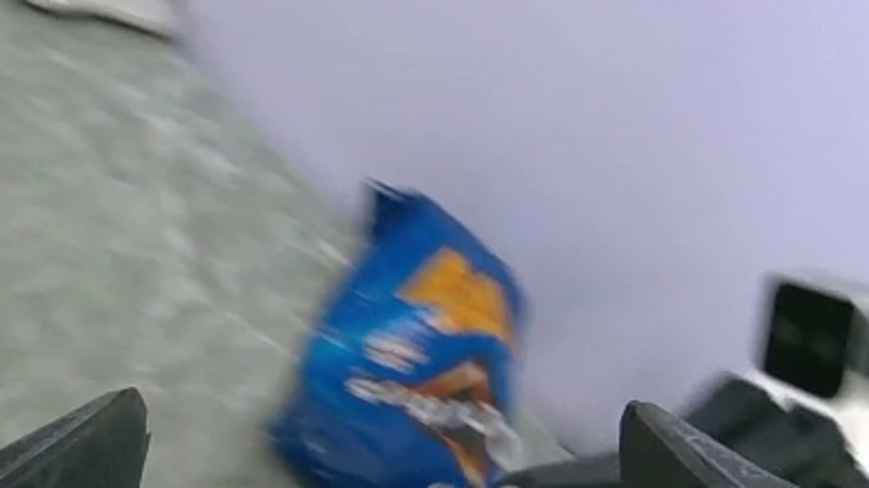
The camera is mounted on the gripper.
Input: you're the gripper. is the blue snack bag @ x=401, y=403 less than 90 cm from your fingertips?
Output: yes
